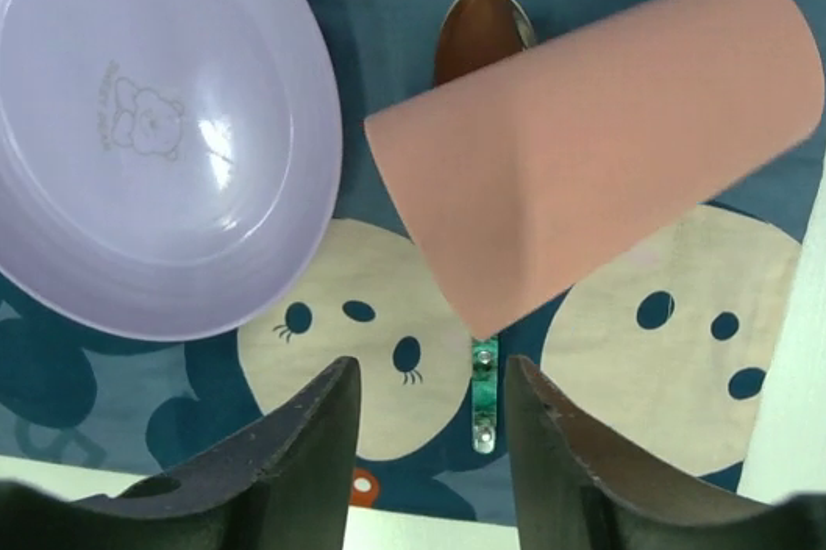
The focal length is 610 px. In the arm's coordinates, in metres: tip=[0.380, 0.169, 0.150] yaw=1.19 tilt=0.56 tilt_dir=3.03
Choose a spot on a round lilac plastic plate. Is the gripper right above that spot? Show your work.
Round lilac plastic plate: at (145, 127)
Spot straight below the gripper: (452, 310)
Gap right in the picture ≈ -0.153 m
Gap up in the picture ≈ 0.042 m
Picture right, in the arm's axes = (cos(yaw), sin(yaw)) = (cos(1.19), sin(1.19)) = (0.372, 0.928)
Picture up, in the arm's axes = (-sin(yaw), cos(yaw)) = (-0.928, 0.372)
Move = gap right × picture right + gap up × picture up = -0.153 × (0.372, 0.928) + 0.042 × (-0.928, 0.372) = (-0.096, -0.126) m
Goal = tip + move = (0.380, 0.169) + (-0.096, -0.126) = (0.284, 0.043) m
Length of the move = √((-0.096)² + (-0.126)²) = 0.158 m
Lined up (within 0.02 m)? 0.158 ≥ 0.02, so no
